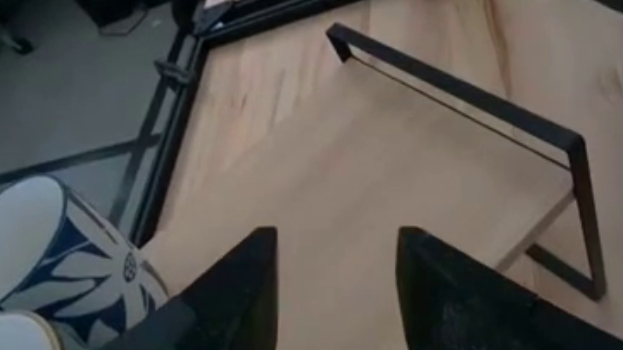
Query: Quick one: depth of the spot at pixel (554, 68)?
Result: 0.53 meters.
Query: What distance is the spot at pixel (59, 142) from the camera at?
Result: 2.66 meters.
Query: The spot at pixel (12, 268): more than 0.2 meters from the lens or not? (yes/no)
Result: Yes.
Query: the spot at pixel (156, 133) further than 1 meter from cam
(yes/no)
Result: Yes.
Query: For the spot at pixel (76, 88) and the spot at pixel (61, 323), which is farther from the camera?
Result: The spot at pixel (76, 88).
Query: the depth at the spot at pixel (88, 28)?
Result: 3.37 meters.
Query: Work out how far the spot at pixel (88, 28) is from the spot at pixel (554, 68).
Result: 3.36 meters.
